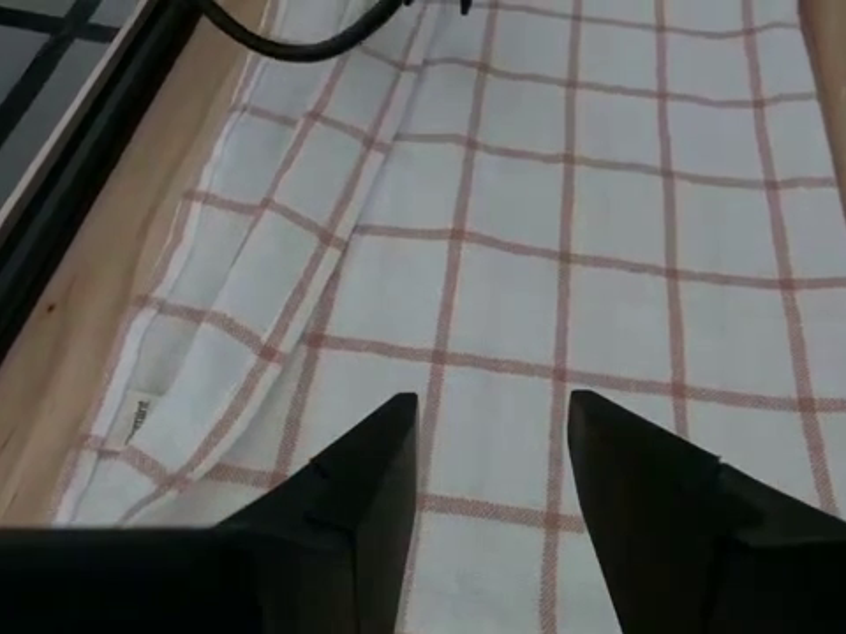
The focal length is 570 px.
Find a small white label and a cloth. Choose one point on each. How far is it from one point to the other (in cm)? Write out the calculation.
Small white label: pixel (136, 405), depth ≈ 25.7 cm
Cloth: pixel (512, 213), depth ≈ 30.1 cm
Offset in the image plane ≈ 19.9 cm
Depth offset = 30.1 - 25.7 = 4.4 cm
Total distance = √(offset in the image plane² + depth offset²) = √(19.9² + 4.4²) = 20.4 cm
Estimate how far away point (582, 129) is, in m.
0.327
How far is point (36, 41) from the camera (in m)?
1.707
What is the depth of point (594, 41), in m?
0.359
